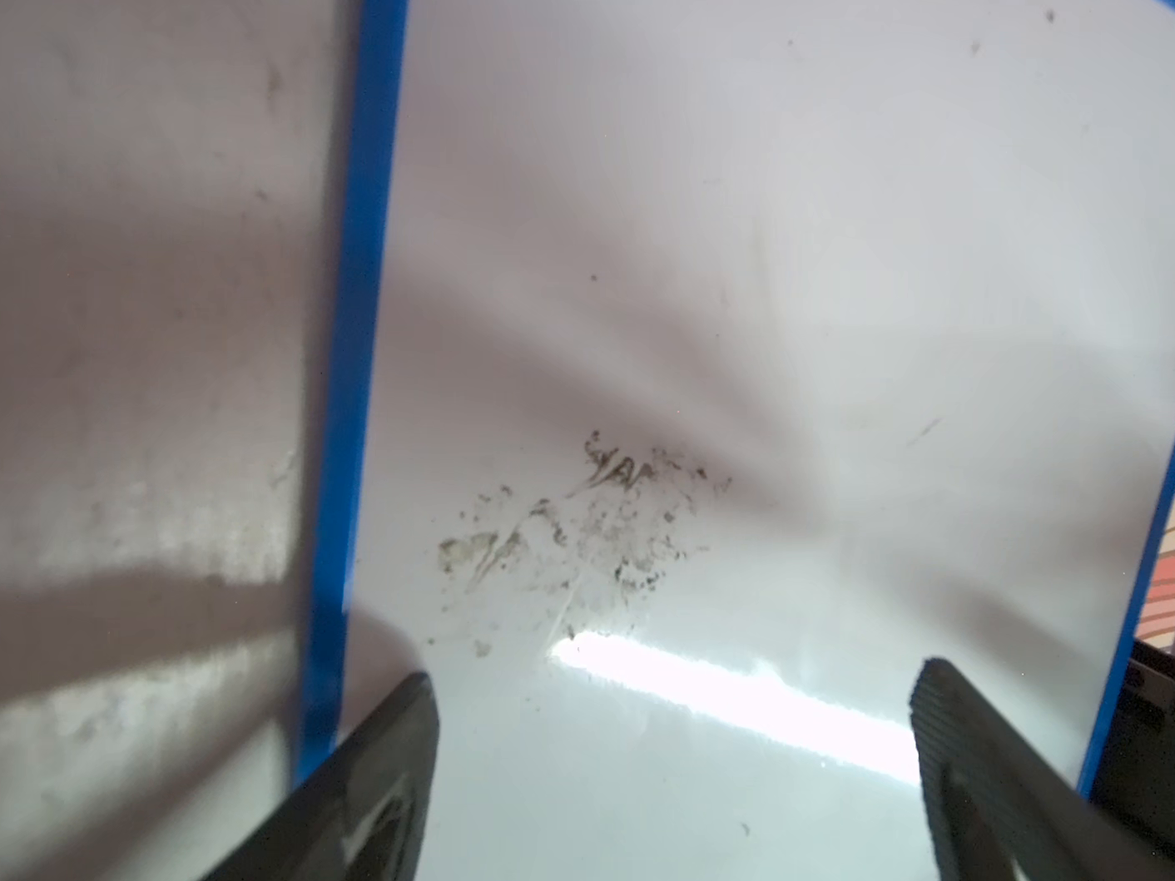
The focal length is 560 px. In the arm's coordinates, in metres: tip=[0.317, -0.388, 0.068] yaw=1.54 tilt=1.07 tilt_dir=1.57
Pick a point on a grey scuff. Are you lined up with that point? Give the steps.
Grey scuff: at (589, 521)
Spot straight below the gripper: (513, 632)
Offset right in the picture ≈ 0.016 m
Offset up in the picture ≈ 0.017 m
Picture right, in the arm's axes = (cos(yaw), sin(yaw)) = (cos(1.54), sin(1.54)) = (0.031, 1.000)
Picture up, in the arm's axes = (-sin(yaw), cos(yaw)) = (-1.000, 0.031)
Move = offset right × picture right + offset up × picture up = 0.016 × (0.031, 1.000) + 0.017 × (-1.000, 0.031) = (-0.017, 0.017) m
Goal = tip + move = (0.317, -0.388) + (-0.017, 0.017) = (0.300, -0.371) m
Length of the move = √((-0.017)² + 0.017²) = 0.024 m
Lined up (within 0.02 m)? 0.024 ≥ 0.02, so no
